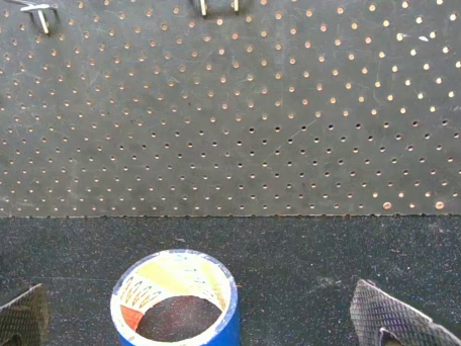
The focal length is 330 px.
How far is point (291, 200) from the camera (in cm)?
36.9
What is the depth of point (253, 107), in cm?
32.9
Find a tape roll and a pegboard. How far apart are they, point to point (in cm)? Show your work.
Tape roll: pixel (176, 273), depth ≈ 27.6 cm
Pegboard: pixel (295, 106), depth ≈ 32.4 cm
Difference in the image plane ≈ 18.8 cm
Depth difference = 32.4 − 27.6 = 4.8 cm
Distance = √(difference in the image plane² + depth difference²) = √(18.8² + 4.8²) = 19.4 cm
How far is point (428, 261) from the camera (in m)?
0.30
